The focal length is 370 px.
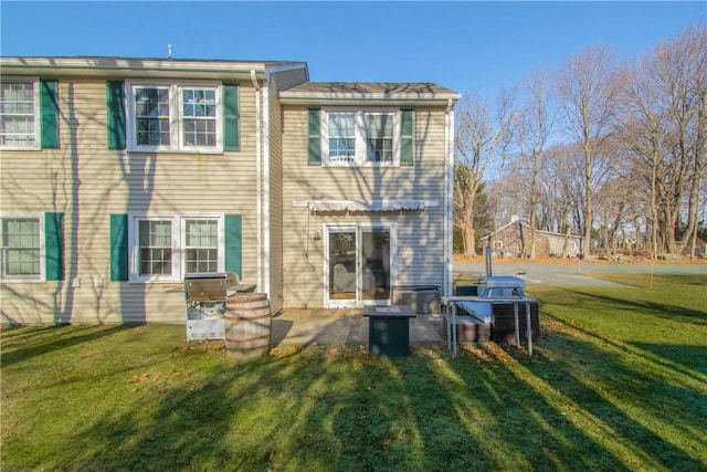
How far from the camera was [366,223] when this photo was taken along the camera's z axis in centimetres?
971

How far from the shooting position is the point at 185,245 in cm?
843

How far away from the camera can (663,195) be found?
3294cm

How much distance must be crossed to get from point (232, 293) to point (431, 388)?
3984 mm

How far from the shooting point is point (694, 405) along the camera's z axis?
415cm

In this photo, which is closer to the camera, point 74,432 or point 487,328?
point 74,432

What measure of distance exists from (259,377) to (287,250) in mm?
4997

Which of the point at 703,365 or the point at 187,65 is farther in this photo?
the point at 187,65

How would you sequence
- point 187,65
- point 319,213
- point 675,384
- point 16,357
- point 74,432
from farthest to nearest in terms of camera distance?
point 319,213
point 187,65
point 16,357
point 675,384
point 74,432

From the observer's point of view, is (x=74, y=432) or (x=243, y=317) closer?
(x=74, y=432)

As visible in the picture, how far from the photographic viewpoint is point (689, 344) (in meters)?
6.50

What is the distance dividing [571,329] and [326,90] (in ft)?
26.0

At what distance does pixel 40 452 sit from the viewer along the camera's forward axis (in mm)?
3287

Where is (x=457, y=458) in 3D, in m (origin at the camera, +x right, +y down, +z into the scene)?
(0.90, 1.91, 3.16)

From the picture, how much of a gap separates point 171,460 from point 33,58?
9051 mm

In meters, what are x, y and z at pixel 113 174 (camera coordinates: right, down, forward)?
(-5.43, -1.40, 8.32)

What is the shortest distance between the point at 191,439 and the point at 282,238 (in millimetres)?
6518

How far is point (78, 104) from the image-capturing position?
8281mm

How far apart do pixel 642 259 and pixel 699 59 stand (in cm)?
1592

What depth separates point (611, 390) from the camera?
452 centimetres

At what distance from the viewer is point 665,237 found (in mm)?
33906

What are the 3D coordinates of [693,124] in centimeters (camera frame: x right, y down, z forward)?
(2749, -903, 2980)

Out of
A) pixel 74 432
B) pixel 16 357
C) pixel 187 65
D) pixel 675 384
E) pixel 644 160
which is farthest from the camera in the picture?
pixel 644 160
